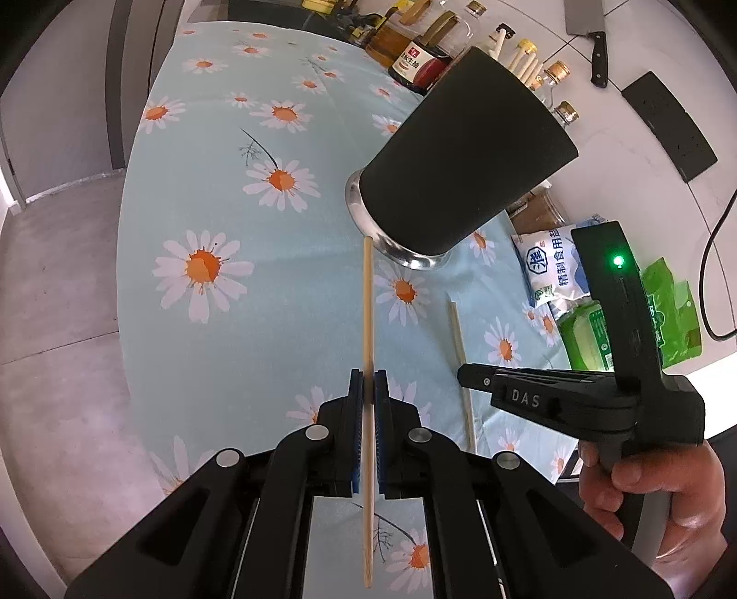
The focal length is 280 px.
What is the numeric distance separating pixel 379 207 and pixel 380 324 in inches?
3.53

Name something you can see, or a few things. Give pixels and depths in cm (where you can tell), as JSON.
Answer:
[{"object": "wooden chopstick", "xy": [367, 300], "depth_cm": 13.8}, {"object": "floor", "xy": [55, 300]}, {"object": "daisy-print tablecloth", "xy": [258, 194], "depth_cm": 18.7}, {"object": "black power strip", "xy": [667, 124]}, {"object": "cleaver", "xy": [587, 27]}, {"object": "tall black utensil holder", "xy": [460, 156], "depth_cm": 15.2}]

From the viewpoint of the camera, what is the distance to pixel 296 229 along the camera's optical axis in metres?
0.193

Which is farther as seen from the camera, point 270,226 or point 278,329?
point 270,226

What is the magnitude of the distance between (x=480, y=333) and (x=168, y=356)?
24.8cm

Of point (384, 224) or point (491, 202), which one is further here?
point (384, 224)

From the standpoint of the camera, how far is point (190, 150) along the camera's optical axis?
16.8 centimetres

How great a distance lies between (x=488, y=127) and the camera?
13.0cm

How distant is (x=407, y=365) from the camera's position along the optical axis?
199 mm

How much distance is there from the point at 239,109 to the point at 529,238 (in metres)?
0.390

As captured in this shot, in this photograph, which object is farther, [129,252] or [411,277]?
[411,277]

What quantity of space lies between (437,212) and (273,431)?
0.176 m

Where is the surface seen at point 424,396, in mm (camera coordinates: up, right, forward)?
(-64, 39, 196)

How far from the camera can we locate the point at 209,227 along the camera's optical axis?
0.522ft

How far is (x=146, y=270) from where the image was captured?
129 millimetres

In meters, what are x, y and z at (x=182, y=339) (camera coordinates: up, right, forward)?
(-0.017, -0.102, 0.130)

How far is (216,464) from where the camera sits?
0.062 metres

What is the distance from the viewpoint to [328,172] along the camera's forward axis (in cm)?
23.2
